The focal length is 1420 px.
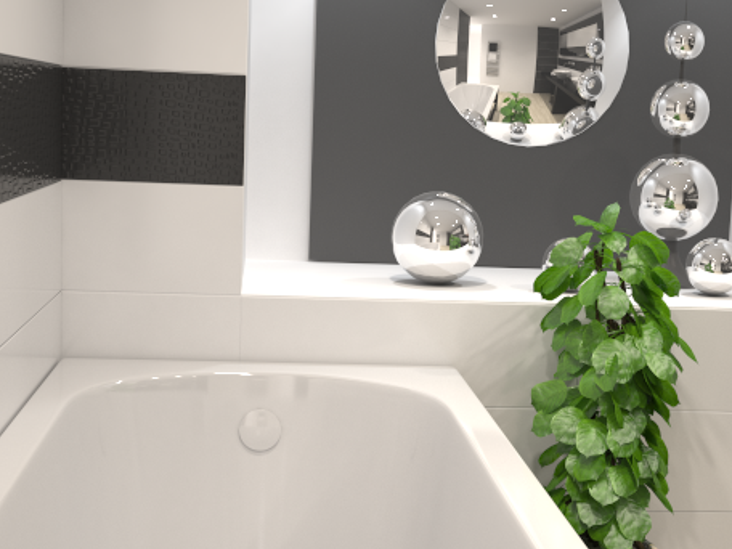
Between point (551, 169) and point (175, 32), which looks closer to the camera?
point (175, 32)

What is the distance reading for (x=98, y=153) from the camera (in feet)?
11.8

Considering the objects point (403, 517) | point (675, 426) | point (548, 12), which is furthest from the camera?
point (548, 12)

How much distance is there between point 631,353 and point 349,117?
143 centimetres

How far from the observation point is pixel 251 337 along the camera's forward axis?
12.1 feet

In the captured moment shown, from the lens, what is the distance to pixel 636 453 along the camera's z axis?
11.3 feet

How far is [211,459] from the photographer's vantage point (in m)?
3.53

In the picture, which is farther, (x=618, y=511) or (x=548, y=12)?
(x=548, y=12)

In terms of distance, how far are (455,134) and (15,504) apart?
2375mm

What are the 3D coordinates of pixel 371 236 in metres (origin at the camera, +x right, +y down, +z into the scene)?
(0.02, -0.12, 4.50)

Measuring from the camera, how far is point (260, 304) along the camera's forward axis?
368 centimetres

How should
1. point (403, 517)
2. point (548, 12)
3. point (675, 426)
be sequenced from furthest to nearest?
point (548, 12) → point (675, 426) → point (403, 517)

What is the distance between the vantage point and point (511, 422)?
3.76 meters

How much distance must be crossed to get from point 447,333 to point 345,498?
1.72 ft

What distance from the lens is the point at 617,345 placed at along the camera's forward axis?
340 cm

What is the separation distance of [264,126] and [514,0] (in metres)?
0.87

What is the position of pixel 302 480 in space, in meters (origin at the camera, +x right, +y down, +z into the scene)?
(-0.16, 0.52, 3.55)

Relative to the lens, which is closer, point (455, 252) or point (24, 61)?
point (24, 61)

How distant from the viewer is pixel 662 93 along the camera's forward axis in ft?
13.7

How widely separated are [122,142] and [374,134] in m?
1.08

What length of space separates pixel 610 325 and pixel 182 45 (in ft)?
4.19

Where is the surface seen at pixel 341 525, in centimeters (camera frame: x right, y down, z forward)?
(-6, 62, 351)

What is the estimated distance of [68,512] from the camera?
2994 mm
